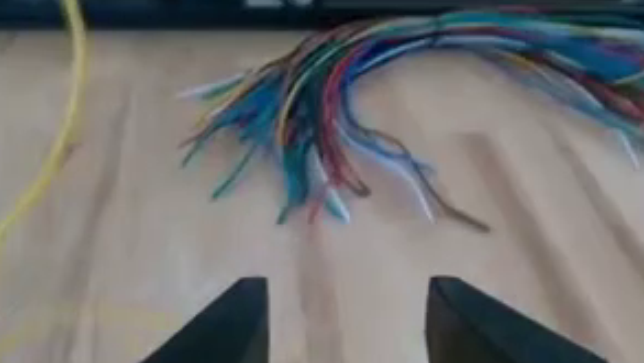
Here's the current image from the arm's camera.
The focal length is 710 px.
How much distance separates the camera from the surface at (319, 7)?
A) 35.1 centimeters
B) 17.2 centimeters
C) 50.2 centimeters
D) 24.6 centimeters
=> C
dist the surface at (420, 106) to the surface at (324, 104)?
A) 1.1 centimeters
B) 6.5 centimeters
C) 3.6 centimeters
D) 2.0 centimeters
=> B
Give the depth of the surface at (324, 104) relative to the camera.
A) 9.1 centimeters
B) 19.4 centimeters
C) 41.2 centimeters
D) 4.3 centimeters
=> C
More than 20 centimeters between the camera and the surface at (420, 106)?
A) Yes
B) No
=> A
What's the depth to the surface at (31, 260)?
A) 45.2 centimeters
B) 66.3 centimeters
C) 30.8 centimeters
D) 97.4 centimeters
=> C
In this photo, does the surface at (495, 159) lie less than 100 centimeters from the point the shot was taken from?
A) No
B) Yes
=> B
